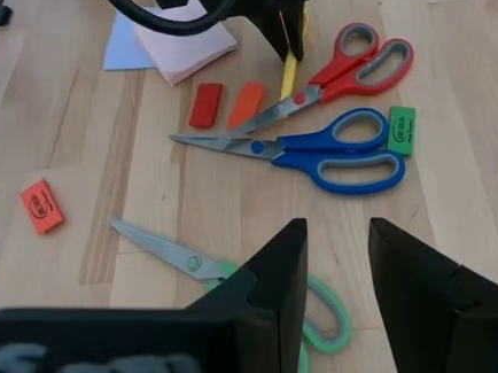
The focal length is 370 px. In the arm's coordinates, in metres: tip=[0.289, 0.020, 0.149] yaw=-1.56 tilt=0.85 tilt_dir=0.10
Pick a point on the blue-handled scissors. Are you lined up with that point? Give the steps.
Blue-handled scissors: pixel (311, 153)
Where the gripper would land if it went straight down: (340, 305)
Error right in the picture: about -0.018 m
Error up in the picture: about 0.116 m
Picture right, in the arm's axes = (cos(yaw), sin(yaw)) = (cos(-1.56), sin(-1.56)) = (0.011, -1.000)
Picture up, in the arm's axes = (-sin(yaw), cos(yaw)) = (1.000, 0.011)
Move = error right * picture right + error up * picture up = -0.018 * (0.011, -1.000) + 0.116 * (1.000, 0.011) = (0.116, 0.019) m
Goal = tip + move = (0.289, 0.020) + (0.116, 0.019) = (0.405, 0.039) m
Length of the move = sqrt(0.116^2 + 0.019^2) = 0.118 m
Lined up (within 0.02 m)? 0.118 >= 0.02, so no
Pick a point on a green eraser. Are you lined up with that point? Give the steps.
Green eraser: pixel (403, 115)
Where the gripper would land if it went straight down: (340, 305)
Error right in the picture: about 0.059 m
Error up in the picture: about 0.149 m
Picture right, in the arm's axes = (cos(yaw), sin(yaw)) = (cos(-1.56), sin(-1.56)) = (0.011, -1.000)
Picture up, in the arm's axes = (-sin(yaw), cos(yaw)) = (1.000, 0.011)
Move = error right * picture right + error up * picture up = 0.059 * (0.011, -1.000) + 0.149 * (1.000, 0.011) = (0.150, -0.057) m
Goal = tip + move = (0.289, 0.020) + (0.150, -0.057) = (0.439, -0.037) m
Length of the move = sqrt(0.150^2 + (-0.057)^2) = 0.160 m
Lined up (within 0.02 m)? 0.160 >= 0.02, so no
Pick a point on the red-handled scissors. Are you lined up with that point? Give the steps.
Red-handled scissors: pixel (339, 80)
Where the gripper would land if it went straight down: (340, 305)
Error right in the picture: about 0.007 m
Error up in the picture: about 0.187 m
Picture right, in the arm's axes = (cos(yaw), sin(yaw)) = (cos(-1.56), sin(-1.56)) = (0.011, -1.000)
Picture up, in the arm's axes = (-sin(yaw), cos(yaw)) = (1.000, 0.011)
Move = error right * picture right + error up * picture up = 0.007 * (0.011, -1.000) + 0.187 * (1.000, 0.011) = (0.187, -0.005) m
Goal = tip + move = (0.289, 0.020) + (0.187, -0.005) = (0.476, 0.015) m
Length of the move = sqrt(0.187^2 + (-0.005)^2) = 0.187 m
Lined up (within 0.02 m)? 0.187 >= 0.02, so no
